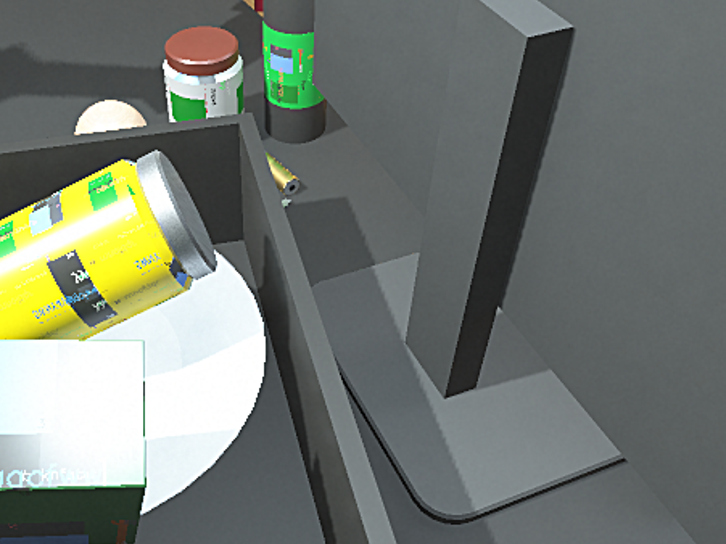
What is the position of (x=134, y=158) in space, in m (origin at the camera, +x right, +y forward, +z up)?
(-0.171, 0.597, 0.085)

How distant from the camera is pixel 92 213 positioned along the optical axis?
42.1 centimetres

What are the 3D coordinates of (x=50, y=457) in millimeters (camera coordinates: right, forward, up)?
(-128, 324, -77)

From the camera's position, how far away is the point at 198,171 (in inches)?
24.52

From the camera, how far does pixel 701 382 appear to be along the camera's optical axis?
1.277 ft

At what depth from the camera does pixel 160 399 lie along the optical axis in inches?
18.86

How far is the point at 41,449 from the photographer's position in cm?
32.5

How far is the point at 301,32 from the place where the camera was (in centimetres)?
71.2

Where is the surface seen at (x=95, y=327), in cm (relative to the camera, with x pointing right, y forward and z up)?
(-14.9, 44.5, -3.1)

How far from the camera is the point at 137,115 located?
71.7cm

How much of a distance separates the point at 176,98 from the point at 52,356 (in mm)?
426

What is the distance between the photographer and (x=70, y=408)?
33.8cm

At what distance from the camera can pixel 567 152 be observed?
0.43 m
